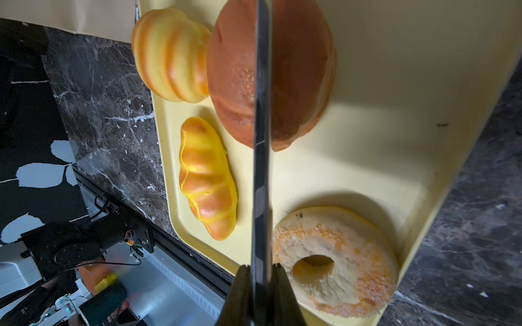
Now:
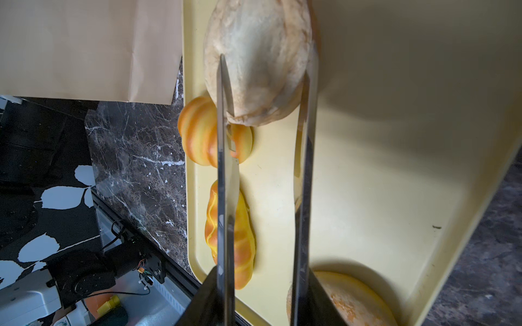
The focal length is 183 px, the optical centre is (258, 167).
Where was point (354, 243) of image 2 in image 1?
[344, 168]
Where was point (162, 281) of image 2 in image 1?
[151, 250]
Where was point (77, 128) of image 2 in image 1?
[43, 95]
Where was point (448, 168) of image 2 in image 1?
[461, 40]
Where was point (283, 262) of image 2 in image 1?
hidden
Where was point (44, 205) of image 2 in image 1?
[21, 184]
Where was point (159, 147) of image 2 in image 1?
[129, 101]
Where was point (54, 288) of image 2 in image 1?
[30, 258]
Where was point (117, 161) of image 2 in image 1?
[91, 128]
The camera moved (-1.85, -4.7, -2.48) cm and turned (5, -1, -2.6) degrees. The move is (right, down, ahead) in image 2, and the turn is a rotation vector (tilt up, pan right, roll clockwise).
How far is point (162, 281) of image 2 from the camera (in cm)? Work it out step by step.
Match in image 1: (151, 250)
Lens distortion: small, but non-square pixels can throw off triangulation
Depth by eye ≈ 41.1 cm
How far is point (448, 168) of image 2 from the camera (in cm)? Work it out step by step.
Match in image 1: (461, 40)
Lens distortion: small, but non-square pixels can throw off triangulation
Depth by eye ≈ 11.9 cm
